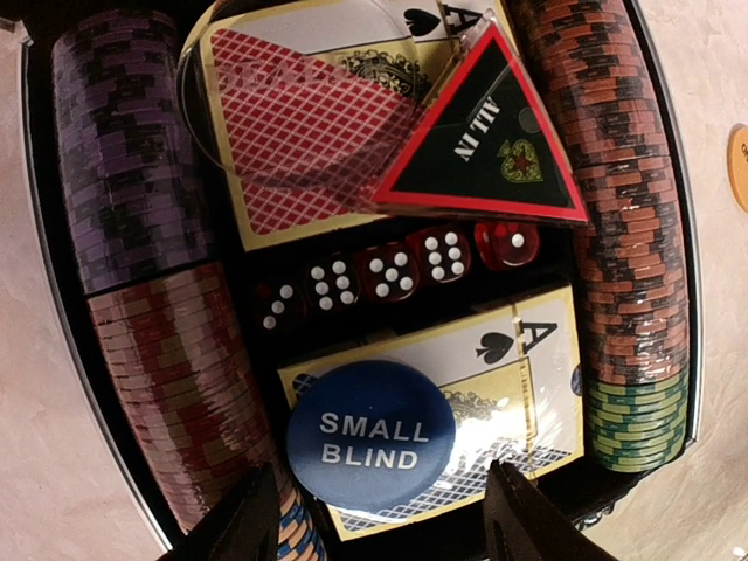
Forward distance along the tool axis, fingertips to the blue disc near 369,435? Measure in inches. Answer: Approximately 0.7 inches.
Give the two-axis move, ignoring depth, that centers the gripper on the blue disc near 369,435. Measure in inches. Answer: Left by 0.1 inches, then up by 0.0 inches.
